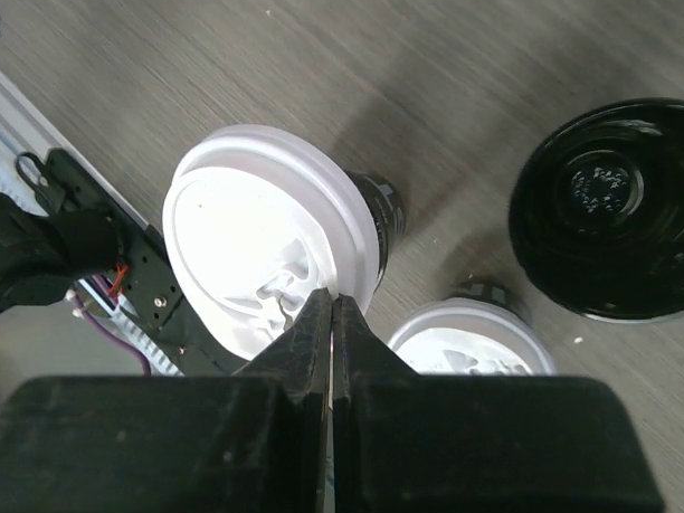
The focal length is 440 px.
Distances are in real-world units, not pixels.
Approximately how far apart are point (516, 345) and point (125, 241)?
36.1 centimetres

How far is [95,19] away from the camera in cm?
37.5

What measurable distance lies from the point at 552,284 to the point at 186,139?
1.010ft

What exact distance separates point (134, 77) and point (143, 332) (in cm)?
24.5

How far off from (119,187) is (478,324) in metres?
0.359

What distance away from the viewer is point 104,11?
14.52 inches

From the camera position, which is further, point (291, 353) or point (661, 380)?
point (661, 380)

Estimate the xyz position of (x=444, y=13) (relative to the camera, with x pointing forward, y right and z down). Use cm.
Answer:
(26.9, 6.4, -15.1)

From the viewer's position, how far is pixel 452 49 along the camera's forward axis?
27.3 cm

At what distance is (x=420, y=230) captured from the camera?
31.1cm

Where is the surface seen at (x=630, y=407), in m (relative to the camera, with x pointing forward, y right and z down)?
(0.286, 0.190, 0.099)

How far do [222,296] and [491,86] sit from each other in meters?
0.210

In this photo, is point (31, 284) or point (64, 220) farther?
point (64, 220)

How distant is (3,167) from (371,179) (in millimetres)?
426

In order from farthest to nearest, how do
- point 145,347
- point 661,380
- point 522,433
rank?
point 145,347 > point 661,380 > point 522,433

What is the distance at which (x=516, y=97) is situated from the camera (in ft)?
0.872

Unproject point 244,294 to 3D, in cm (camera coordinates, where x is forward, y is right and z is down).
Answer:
(16.4, -3.7, 1.4)

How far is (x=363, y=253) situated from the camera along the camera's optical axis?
0.460ft

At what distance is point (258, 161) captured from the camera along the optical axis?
132 mm

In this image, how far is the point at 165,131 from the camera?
1.232 ft

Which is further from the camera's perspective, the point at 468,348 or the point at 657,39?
the point at 657,39

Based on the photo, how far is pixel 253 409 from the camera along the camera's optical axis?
0.035m

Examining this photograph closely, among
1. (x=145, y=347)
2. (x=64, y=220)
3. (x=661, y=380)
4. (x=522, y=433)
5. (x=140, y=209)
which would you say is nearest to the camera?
(x=522, y=433)
